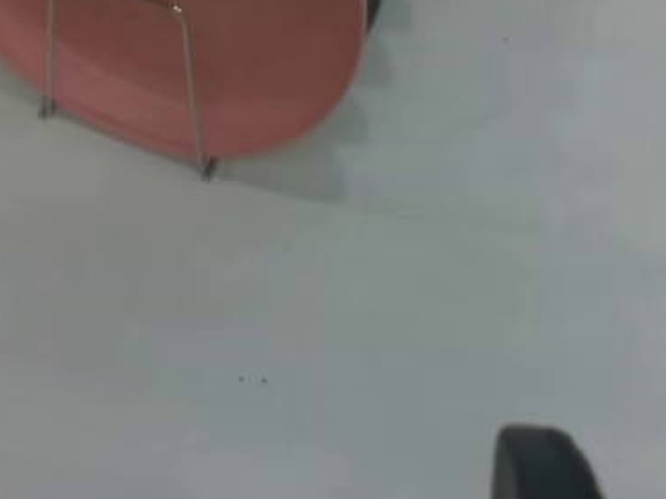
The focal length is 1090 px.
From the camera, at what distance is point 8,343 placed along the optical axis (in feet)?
1.47

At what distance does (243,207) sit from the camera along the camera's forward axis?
49.7 centimetres

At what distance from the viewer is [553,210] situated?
0.52 metres

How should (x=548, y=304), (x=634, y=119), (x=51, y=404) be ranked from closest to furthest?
(x=51, y=404) < (x=548, y=304) < (x=634, y=119)

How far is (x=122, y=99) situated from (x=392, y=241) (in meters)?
0.14

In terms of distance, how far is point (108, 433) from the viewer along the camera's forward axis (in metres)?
0.43

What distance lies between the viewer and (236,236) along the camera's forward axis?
48.8 centimetres

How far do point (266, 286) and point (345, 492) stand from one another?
0.317ft

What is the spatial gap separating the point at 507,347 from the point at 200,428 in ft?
0.45

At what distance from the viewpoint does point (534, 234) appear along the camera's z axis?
0.51 metres

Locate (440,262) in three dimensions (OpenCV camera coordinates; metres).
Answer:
(0.048, 0.006, 0.496)

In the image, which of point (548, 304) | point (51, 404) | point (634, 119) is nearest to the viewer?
point (51, 404)

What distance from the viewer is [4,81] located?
0.52 metres

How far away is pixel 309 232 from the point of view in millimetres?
495

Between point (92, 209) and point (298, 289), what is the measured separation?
0.10 m

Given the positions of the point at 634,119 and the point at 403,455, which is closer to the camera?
the point at 403,455

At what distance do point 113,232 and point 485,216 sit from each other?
17.1cm

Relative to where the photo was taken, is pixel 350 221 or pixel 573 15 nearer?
pixel 350 221

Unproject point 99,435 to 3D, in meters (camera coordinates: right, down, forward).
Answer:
(-0.093, 0.074, 0.433)

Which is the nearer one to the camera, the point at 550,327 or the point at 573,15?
the point at 550,327

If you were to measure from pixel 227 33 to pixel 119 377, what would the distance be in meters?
0.15

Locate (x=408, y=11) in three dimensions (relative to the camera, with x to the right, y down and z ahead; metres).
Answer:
(0.039, -0.124, 0.572)

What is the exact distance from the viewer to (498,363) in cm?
47.4
